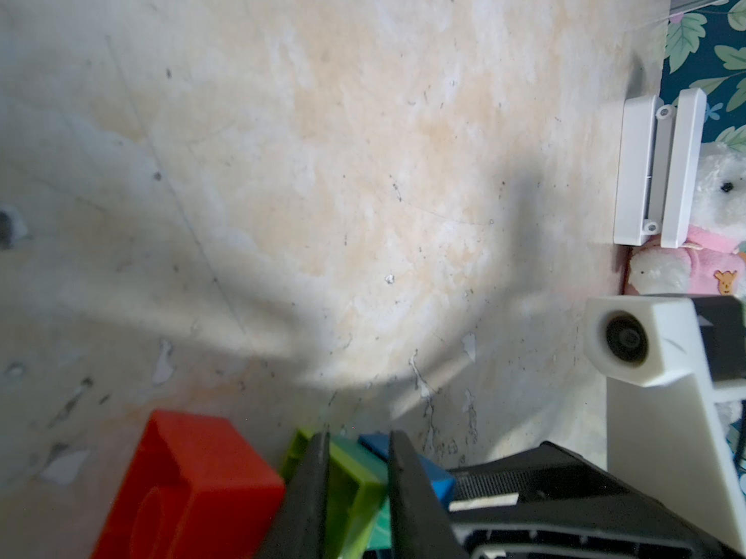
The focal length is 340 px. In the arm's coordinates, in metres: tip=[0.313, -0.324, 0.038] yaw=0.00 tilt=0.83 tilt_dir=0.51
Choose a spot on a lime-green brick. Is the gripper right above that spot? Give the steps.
Lime-green brick: at (347, 477)
Going straight down, the gripper lands at: (362, 449)
Offset right in the image ≈ -0.009 m
Offset up in the image ≈ -0.001 m
Image right, in the arm's axes = (cos(yaw), sin(yaw)) = (cos(0.00), sin(0.00)) = (1.000, 0.000)
Image up, in the arm's axes = (-sin(yaw), cos(yaw)) = (0.000, 1.000)
Move = offset right × image right + offset up × image up = -0.009 × (1.000, 0.000) + (-0.001) × (0.000, 1.000) = (-0.009, -0.001) m
New position = tip + move = (0.313, -0.324) + (-0.009, -0.001) = (0.304, -0.325) m
Length of the move = √((-0.009)² + (-0.001)²) = 0.009 m
Lined up (within 0.02 m)? 0.009 < 0.02, so yes
